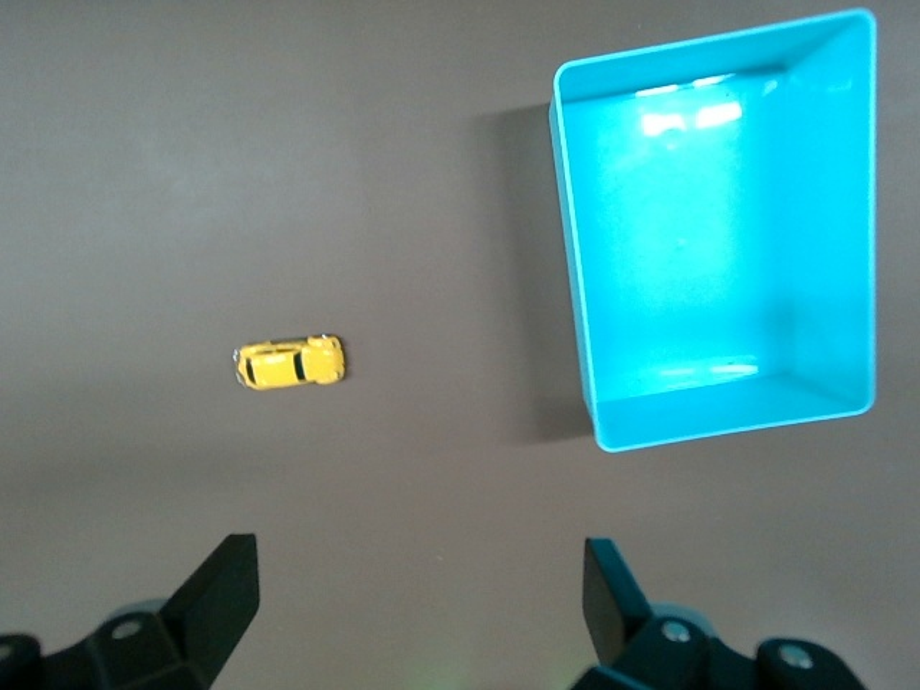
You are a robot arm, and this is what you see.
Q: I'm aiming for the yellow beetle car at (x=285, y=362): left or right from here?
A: The yellow beetle car at (x=285, y=362)? left.
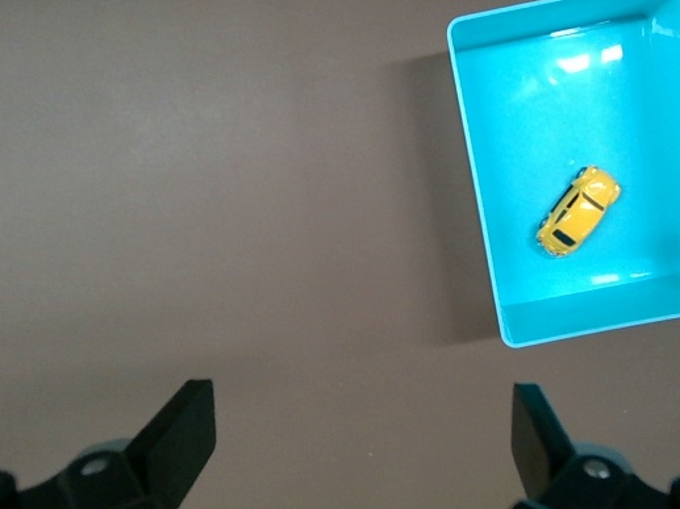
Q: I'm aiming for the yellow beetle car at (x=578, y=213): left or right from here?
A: The yellow beetle car at (x=578, y=213)? right.
